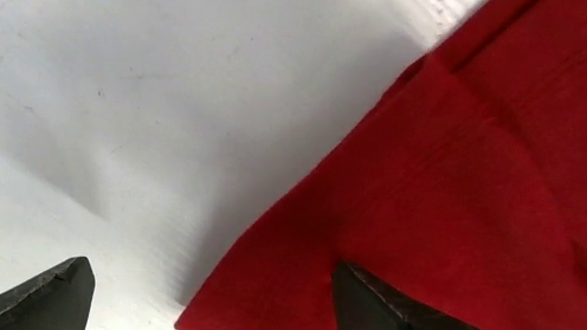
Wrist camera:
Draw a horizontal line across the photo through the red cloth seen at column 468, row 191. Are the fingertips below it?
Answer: Yes.
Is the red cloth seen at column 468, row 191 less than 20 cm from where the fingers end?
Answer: Yes.
